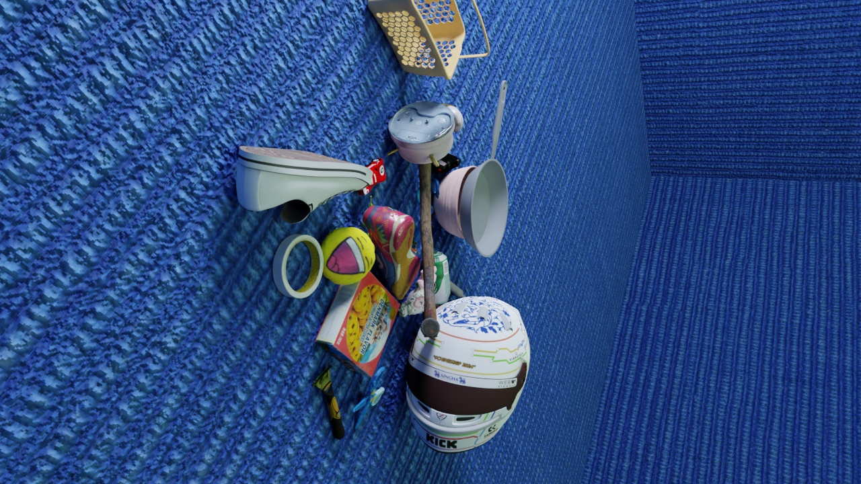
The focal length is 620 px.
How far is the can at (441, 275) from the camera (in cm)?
125.9
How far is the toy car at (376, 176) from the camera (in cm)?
104.6
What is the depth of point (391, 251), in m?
1.04
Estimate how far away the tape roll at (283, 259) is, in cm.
90.7
